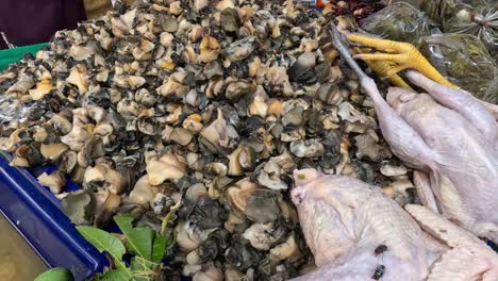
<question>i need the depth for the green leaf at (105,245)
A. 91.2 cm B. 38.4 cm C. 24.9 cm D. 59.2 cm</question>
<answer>D</answer>
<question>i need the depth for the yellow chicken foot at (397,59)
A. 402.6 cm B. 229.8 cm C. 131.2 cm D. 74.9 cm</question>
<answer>D</answer>
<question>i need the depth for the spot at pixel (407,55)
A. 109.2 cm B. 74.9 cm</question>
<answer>B</answer>
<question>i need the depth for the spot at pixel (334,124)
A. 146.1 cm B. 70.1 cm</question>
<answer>B</answer>
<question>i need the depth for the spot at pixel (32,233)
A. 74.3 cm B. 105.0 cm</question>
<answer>A</answer>
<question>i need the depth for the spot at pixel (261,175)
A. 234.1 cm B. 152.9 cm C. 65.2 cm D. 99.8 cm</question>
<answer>C</answer>
